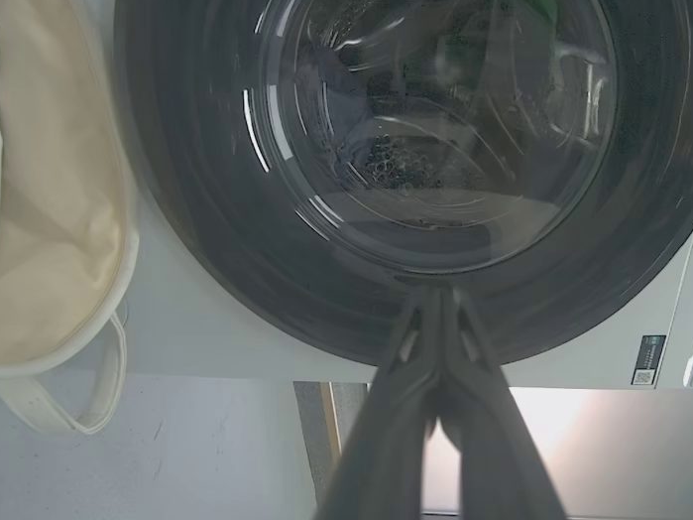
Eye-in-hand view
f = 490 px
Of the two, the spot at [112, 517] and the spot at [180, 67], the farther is the spot at [112, 517].
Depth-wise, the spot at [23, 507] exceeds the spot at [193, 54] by 25.8 centimeters.
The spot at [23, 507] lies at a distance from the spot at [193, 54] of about 58.6 centimeters.
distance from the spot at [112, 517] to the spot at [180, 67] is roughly 70.5 centimeters
